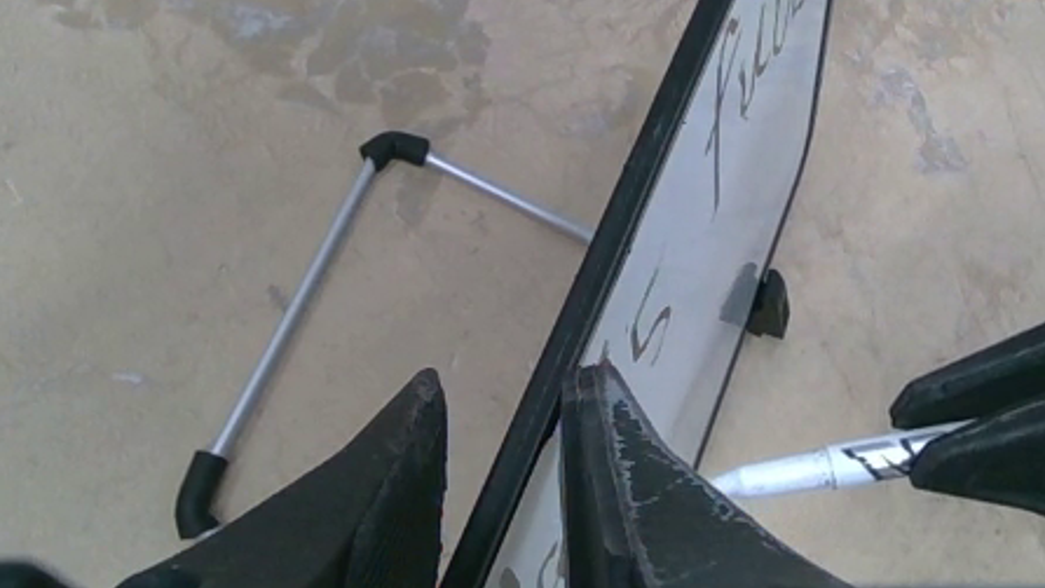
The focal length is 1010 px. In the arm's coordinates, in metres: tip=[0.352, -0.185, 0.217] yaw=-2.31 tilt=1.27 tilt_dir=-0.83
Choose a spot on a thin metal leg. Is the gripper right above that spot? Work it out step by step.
Thin metal leg: at (479, 183)
Going straight down, the gripper lands at: (519, 382)
Gap right in the image ≈ 0.035 m, ignoring height (the point only appears left of the landing spot because of the viewpoint)
Gap up in the image ≈ 0.128 m
Image right, in the arm's axes = (cos(yaw), sin(yaw)) = (cos(-2.31), sin(-2.31)) = (-0.674, -0.739)
Image up, in the arm's axes = (-sin(yaw), cos(yaw)) = (0.739, -0.674)
Move = gap right * image right + gap up * image up = 0.035 * (-0.674, -0.739) + 0.128 * (0.739, -0.674) = (0.071, -0.112) m
New position = tip + move = (0.352, -0.185) + (0.071, -0.112) = (0.423, -0.297) m
Distance to move = sqrt(0.071^2 + (-0.112)^2) = 0.133 m
Lined up (within 0.02 m)? 0.133 >= 0.02, so no
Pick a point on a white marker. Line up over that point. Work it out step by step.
White marker: at (870, 460)
Going straight down, the gripper lands at: (519, 382)
Gap right in the image ≈ 0.096 m
Gap up in the image ≈ 0.003 m
Image right, in the arm's axes = (cos(yaw), sin(yaw)) = (cos(-2.31), sin(-2.31)) = (-0.674, -0.739)
Image up, in the arm's axes = (-sin(yaw), cos(yaw)) = (0.739, -0.674)
Move = gap right * image right + gap up * image up = 0.096 * (-0.674, -0.739) + 0.003 * (0.739, -0.674) = (-0.062, -0.073) m
New position = tip + move = (0.352, -0.185) + (-0.062, -0.073) = (0.290, -0.258) m
Distance to move = sqrt((-0.062)^2 + (-0.073)^2) = 0.096 m
Already lined up (within 0.02 m)? 0.096 >= 0.02, so no
